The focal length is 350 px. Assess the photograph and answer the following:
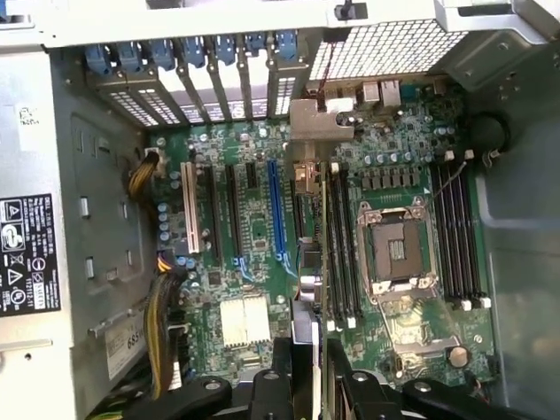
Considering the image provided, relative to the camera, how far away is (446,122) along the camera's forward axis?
14.16 inches

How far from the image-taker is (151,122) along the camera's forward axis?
0.32 m

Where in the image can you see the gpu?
[307, 281]

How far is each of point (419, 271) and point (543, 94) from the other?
18.2 cm

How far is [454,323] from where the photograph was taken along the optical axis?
346mm

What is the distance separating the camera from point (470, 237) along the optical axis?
0.35 metres

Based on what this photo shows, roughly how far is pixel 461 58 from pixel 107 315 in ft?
1.09

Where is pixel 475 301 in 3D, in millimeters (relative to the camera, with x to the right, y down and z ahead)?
(189, 89, 333)

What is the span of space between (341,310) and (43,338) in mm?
242

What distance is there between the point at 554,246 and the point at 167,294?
29.9cm

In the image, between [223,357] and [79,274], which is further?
[223,357]

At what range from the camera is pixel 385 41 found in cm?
24.7

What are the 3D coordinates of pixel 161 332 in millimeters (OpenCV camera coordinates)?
(-88, 91, 256)

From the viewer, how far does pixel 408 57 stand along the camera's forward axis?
0.935 ft

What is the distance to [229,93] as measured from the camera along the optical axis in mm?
278

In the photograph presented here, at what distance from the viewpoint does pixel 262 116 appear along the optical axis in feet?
1.11

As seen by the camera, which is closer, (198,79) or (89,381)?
(89,381)

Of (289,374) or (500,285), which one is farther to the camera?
(500,285)
